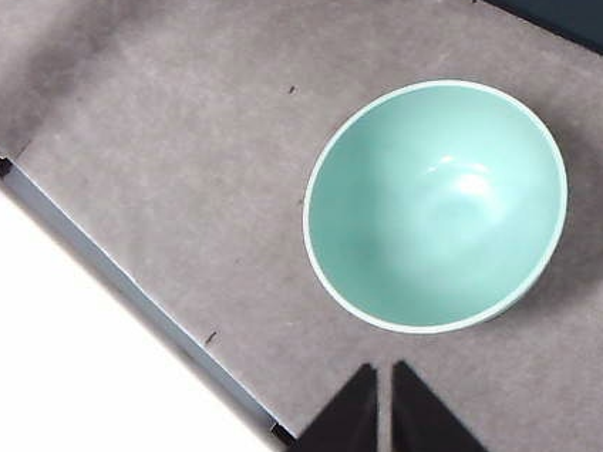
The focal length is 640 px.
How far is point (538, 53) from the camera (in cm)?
35.1
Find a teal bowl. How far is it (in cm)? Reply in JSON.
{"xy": [437, 208], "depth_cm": 33.9}
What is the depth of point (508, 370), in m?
0.304
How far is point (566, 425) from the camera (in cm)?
28.8
